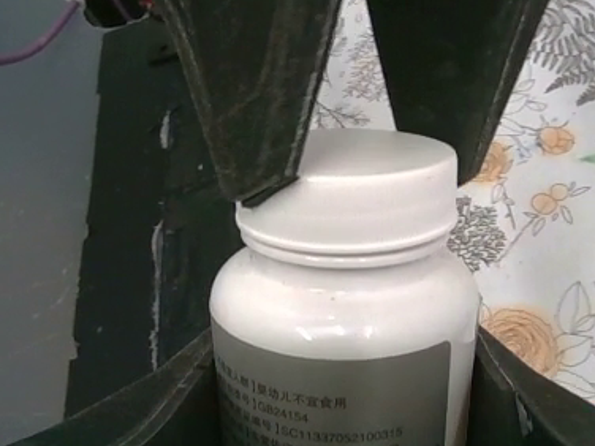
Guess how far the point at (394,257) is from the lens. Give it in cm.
9.7
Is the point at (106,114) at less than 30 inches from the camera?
Yes.
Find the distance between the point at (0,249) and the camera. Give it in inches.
16.9
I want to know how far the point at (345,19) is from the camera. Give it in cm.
41.7
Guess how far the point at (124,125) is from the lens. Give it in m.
0.444
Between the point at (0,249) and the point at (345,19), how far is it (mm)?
275
